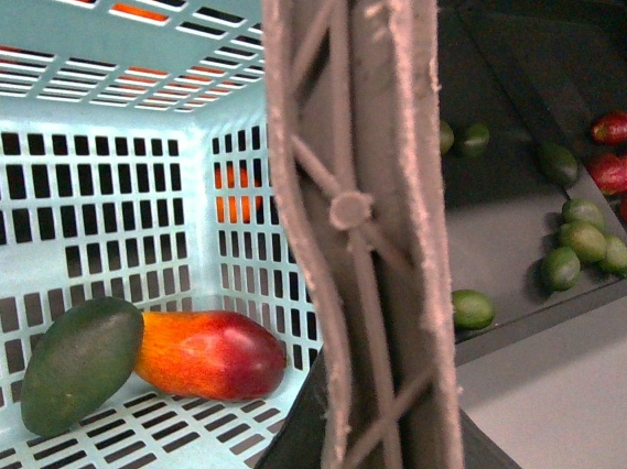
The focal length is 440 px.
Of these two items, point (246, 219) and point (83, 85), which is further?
point (246, 219)

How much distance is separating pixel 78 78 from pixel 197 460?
0.718ft

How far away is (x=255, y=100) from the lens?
11.61 inches

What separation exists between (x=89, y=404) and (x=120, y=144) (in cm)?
17.4

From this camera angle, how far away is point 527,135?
86.8 cm

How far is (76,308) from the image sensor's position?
26.9 centimetres

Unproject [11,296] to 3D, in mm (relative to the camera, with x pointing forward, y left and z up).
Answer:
(270, 189, -39)

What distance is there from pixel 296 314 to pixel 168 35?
18.9 centimetres

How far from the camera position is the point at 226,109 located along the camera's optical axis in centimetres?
31.2

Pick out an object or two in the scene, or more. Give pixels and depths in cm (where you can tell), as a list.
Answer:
- handles [360,239]
- avocado [77,363]: 25.1 cm
- mango [213,356]: 28.1 cm

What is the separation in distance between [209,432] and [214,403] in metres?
0.027

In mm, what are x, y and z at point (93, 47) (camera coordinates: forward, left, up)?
(203, 102, 86)

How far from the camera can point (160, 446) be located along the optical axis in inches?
9.85

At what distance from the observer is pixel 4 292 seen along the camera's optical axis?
10.55 inches

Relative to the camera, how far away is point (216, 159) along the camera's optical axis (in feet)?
1.091

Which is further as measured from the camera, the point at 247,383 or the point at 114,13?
the point at 247,383

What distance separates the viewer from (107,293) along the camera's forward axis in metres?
0.304
